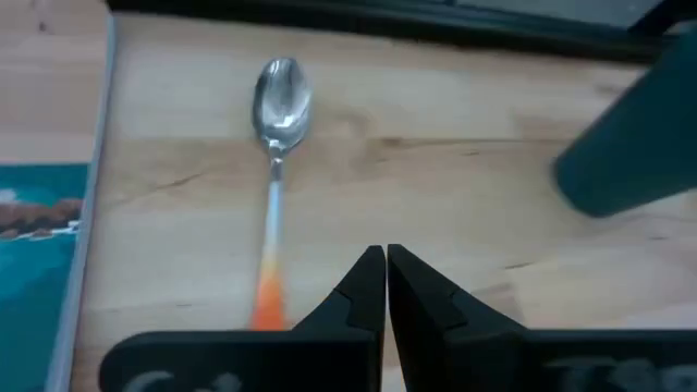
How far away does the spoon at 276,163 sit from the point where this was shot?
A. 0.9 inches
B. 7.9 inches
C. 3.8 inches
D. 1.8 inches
B.
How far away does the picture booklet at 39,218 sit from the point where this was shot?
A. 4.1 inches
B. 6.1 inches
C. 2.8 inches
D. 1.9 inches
B.
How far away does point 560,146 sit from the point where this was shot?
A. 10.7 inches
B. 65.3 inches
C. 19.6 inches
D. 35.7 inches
A.
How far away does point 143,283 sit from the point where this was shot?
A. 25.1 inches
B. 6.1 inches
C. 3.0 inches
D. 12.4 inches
B.
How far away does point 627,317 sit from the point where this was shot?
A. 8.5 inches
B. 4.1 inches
A.
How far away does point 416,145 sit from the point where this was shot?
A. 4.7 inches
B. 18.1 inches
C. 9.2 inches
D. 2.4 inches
C.
